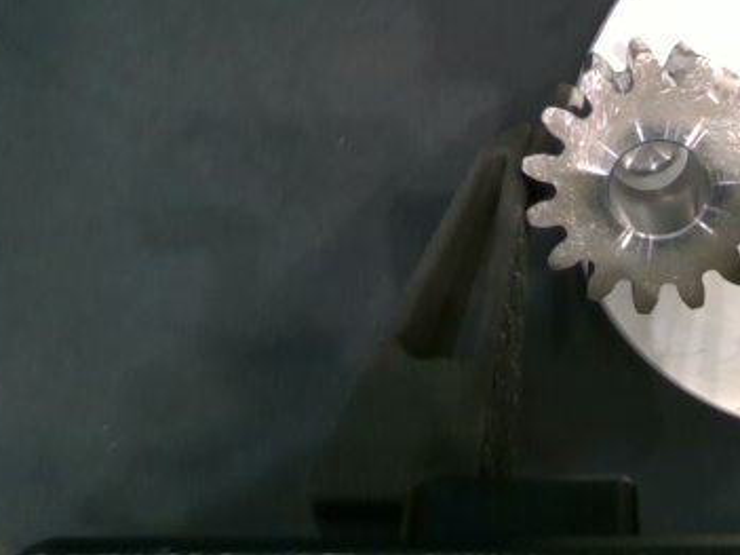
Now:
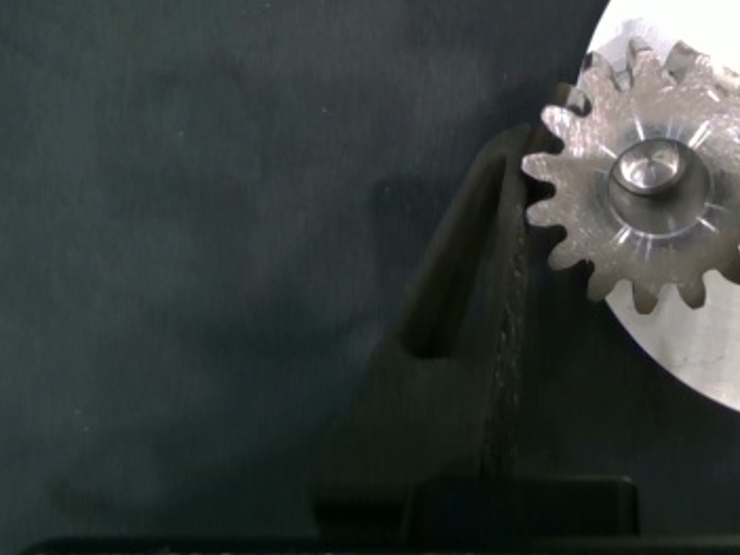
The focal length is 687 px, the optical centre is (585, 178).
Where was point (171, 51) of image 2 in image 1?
[202, 88]
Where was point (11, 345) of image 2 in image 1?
[46, 364]
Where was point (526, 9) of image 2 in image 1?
[528, 46]
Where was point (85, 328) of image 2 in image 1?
[115, 347]
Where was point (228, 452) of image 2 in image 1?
[247, 468]
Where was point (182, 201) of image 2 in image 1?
[208, 227]
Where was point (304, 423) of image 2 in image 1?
[319, 439]
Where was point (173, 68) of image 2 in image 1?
[203, 103]
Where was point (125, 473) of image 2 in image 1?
[148, 489]
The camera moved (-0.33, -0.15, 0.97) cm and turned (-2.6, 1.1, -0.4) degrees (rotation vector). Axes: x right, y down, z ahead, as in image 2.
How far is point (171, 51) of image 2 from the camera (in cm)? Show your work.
In image 1: (202, 88)
Lens distortion: small
Corrected for the turn = (202, 88) rotated by (2.6, -1.1, 0.4) degrees = (182, 52)
Parallax in x = 182 - 171 = 11 px
Pixels from centre = 182 - 585 = -403 px
Depth = (focal length · move right - pixels from centre · move ahead) / parallax = (687 · (-0.33) - (-403) · 0.97) / 11 = (-226.71 - (-390.91)) / 11 = 164.2 / 11 = 14.9 cm
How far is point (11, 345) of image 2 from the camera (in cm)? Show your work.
In image 1: (46, 364)
Lens distortion: small
Corrected for the turn = (46, 364) rotated by (2.6, -1.1, 0.4) degrees = (29, 330)
Parallax in x = 29 - 11 = 18 px
Pixels from centre = 29 - 585 = -556 px
Depth = (focal length · move right - pixels from centre · move ahead) / parallax = (687 · (-0.33) - (-556) · 0.97) / 18 = (-226.71 - (-539.32)) / 18 = 312.61 / 18 = 17.4 cm
